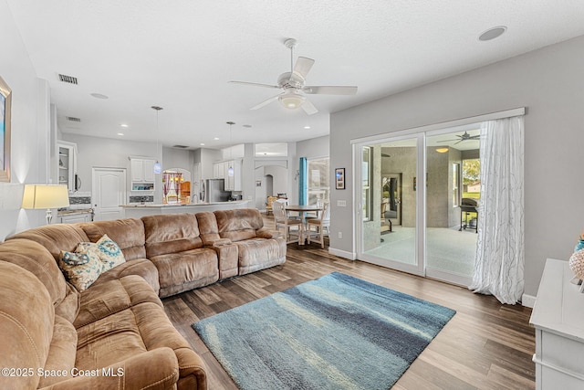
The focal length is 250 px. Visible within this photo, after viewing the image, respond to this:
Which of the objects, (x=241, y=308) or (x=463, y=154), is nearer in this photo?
(x=241, y=308)

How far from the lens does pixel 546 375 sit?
971mm

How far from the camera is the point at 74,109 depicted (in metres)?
4.86

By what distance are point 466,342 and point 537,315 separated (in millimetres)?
1514

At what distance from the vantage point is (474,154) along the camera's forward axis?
11.4 feet

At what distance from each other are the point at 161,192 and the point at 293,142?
4795 millimetres

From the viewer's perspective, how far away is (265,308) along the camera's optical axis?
2857mm

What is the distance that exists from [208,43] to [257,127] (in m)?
3.84

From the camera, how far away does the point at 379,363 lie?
1966 mm

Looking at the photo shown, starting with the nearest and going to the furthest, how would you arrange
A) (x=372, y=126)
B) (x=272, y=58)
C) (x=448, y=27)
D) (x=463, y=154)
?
1. (x=448, y=27)
2. (x=272, y=58)
3. (x=463, y=154)
4. (x=372, y=126)

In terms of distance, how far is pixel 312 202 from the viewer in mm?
8953

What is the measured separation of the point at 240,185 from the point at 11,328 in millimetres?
8058

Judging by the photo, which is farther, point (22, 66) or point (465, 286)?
point (465, 286)

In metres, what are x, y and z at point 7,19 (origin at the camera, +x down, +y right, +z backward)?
(-1.48, -2.41, -2.12)

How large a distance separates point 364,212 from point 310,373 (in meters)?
3.32

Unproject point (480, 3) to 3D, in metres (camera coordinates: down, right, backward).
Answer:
(-1.58, 1.56, -2.07)

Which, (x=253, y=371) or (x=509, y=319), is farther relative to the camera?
(x=509, y=319)

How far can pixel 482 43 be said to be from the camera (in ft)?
8.68

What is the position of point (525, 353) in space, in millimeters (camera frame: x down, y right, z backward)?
(1303, 1913, -2053)

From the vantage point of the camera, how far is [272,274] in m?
4.02

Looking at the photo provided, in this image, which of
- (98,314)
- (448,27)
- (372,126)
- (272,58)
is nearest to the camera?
(98,314)

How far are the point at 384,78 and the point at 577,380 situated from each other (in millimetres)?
3451

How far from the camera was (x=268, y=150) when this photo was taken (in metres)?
10.3
